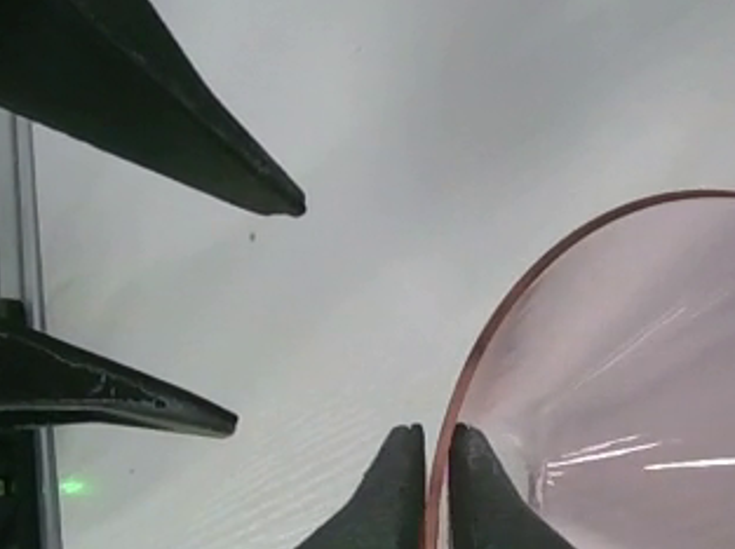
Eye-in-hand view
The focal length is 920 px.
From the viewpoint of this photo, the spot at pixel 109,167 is 17.7 inches away.
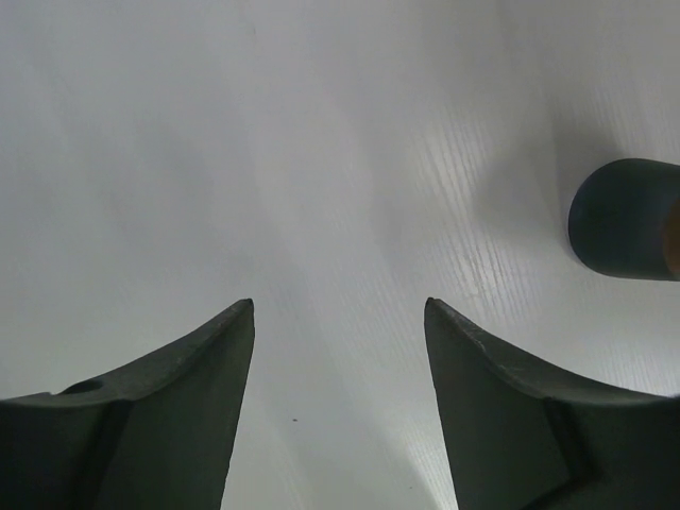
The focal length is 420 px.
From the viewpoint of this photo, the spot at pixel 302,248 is 11.3 inches away.
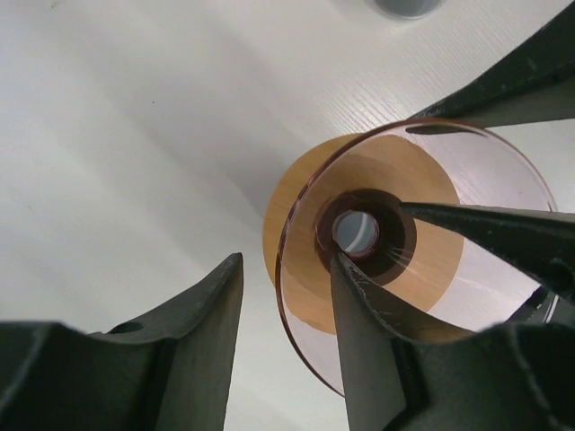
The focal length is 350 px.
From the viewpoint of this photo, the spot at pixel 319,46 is 12.9 inches away.
